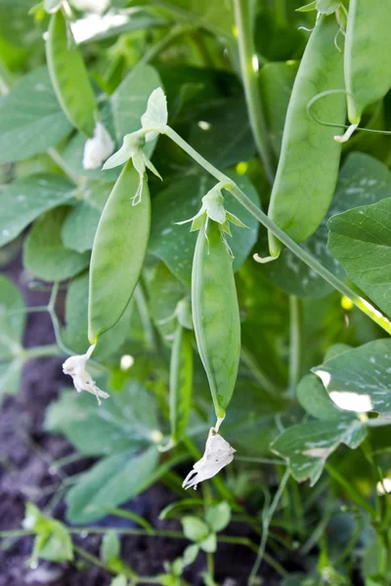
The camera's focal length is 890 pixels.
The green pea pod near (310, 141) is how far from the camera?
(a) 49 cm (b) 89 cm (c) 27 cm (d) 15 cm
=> (c)
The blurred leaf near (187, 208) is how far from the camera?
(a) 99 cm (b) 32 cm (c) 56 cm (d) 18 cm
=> (b)
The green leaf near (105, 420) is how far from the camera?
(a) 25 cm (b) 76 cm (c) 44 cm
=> (c)
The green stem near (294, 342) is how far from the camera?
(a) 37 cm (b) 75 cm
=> (a)
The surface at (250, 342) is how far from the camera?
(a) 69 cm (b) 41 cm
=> (b)
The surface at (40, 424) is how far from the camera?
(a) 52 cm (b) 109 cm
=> (a)
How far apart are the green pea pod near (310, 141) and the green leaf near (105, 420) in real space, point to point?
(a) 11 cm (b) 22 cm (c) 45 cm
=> (b)
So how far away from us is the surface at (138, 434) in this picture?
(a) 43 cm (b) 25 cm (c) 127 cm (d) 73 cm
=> (a)
